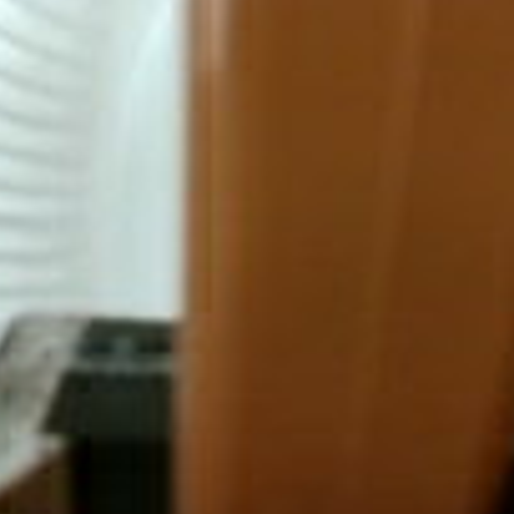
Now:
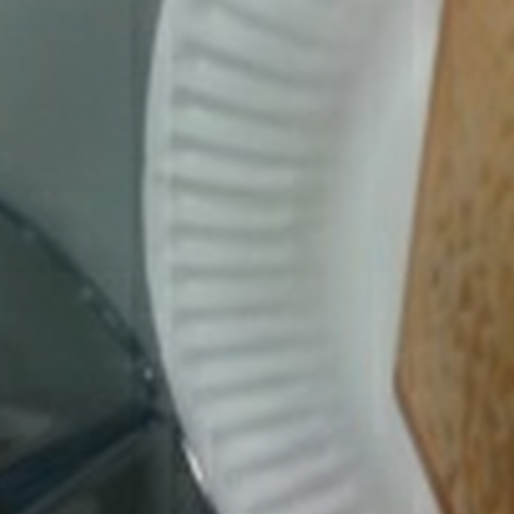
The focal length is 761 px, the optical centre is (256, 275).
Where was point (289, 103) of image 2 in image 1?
[46, 144]
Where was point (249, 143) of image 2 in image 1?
[19, 179]
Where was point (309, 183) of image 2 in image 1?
[72, 213]
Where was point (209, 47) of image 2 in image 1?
out of view
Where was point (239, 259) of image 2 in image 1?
[21, 280]
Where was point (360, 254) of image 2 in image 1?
[118, 274]
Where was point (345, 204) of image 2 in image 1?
[102, 230]
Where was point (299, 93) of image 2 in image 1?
[52, 136]
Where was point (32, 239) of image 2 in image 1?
out of view
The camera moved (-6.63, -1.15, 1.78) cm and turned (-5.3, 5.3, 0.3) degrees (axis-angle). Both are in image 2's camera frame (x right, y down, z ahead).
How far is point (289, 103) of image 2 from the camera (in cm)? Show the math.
In image 1: (46, 144)
Lens distortion: small
Corrected for the turn = (46, 144) rotated by (5.3, -5.3, -0.3) degrees = (-38, 66)
Shift in x = -38 - 289 = -327 px
Pixels from centre = -38 - 256 = -294 px
Depth = (focal length * move right - pixels from centre * move ahead) / shift = (761 * (-6.63) - (-294) * 1.78) / (-327) = (-5045.43 - (-523.32)) / (-327) = -4522.11 / (-327) = 13.8 cm
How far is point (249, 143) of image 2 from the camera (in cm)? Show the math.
In image 1: (19, 179)
Lens distortion: small
Corrected for the turn = (19, 179) rotated by (5.3, -5.3, -0.3) degrees = (-66, 103)
Shift in x = -66 - 249 = -315 px
Pixels from centre = -66 - 256 = -322 px
Depth = (focal length * move right - pixels from centre * move ahead) / shift = (761 * (-6.63) - (-322) * 1.78) / (-315) = (-5045.43 - (-573.16)) / (-315) = -4472.27 / (-315) = 14.2 cm
